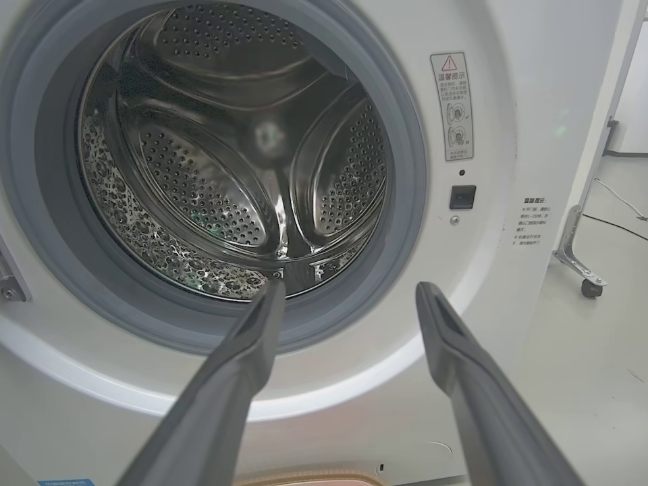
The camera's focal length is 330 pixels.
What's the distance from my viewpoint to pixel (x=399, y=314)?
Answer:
Pixel (x=399, y=314) sits 0.317 m from the camera.
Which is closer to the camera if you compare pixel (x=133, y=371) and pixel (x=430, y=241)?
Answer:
Pixel (x=133, y=371) and pixel (x=430, y=241) differ in depth, and the closer of them is pixel (x=430, y=241).
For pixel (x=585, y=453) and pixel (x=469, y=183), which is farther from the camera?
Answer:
Of the two, pixel (x=585, y=453) and pixel (x=469, y=183), the farther is pixel (x=585, y=453).
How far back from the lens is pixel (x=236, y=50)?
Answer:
The distance between the lens and pixel (x=236, y=50) is 0.509 m.
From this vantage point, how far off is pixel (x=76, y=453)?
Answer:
The depth of pixel (x=76, y=453) is 0.350 m.
